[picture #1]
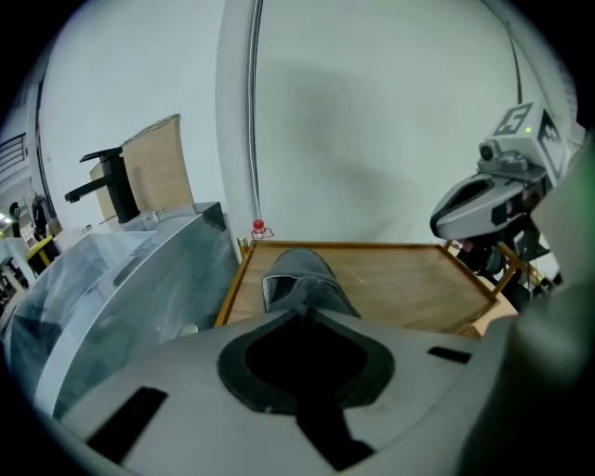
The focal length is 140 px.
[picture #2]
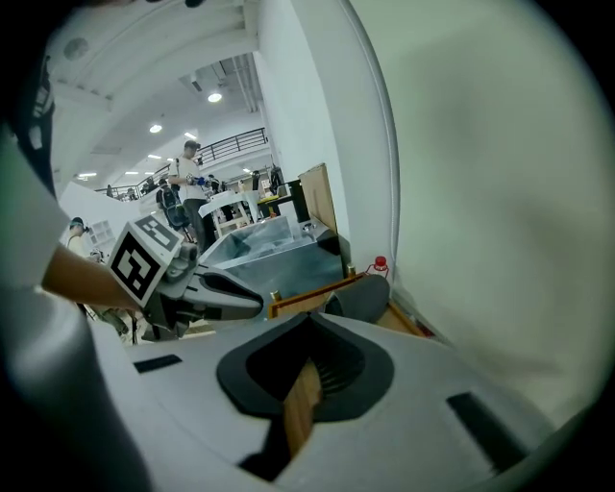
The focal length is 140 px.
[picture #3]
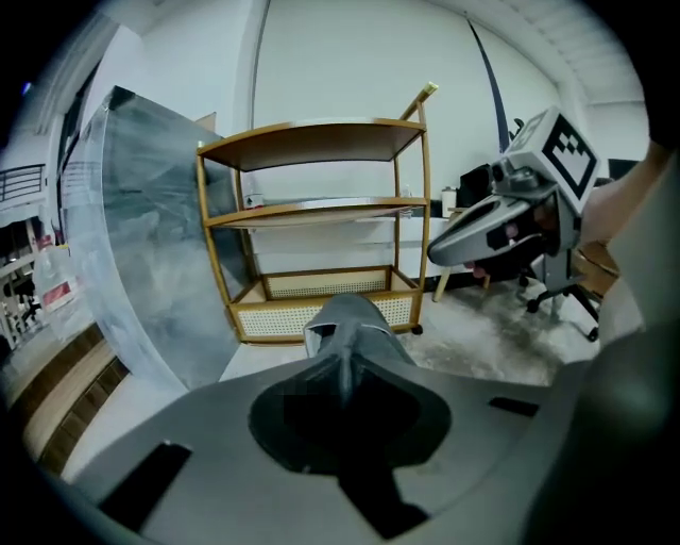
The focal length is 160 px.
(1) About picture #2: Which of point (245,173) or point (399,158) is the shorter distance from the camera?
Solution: Point (399,158).
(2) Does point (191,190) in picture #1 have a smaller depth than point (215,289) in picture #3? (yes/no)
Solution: Yes.
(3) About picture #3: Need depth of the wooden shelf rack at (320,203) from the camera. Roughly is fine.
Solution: ~38 centimeters.
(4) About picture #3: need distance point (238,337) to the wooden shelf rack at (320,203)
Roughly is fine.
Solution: ~57 centimeters.
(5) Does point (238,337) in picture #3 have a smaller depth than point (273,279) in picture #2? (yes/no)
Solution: No.
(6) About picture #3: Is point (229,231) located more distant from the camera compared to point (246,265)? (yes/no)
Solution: No.
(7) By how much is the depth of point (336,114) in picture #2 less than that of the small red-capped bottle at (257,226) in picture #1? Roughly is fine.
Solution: 12 centimeters.
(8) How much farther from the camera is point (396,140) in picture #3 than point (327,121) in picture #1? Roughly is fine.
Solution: 7 centimeters.
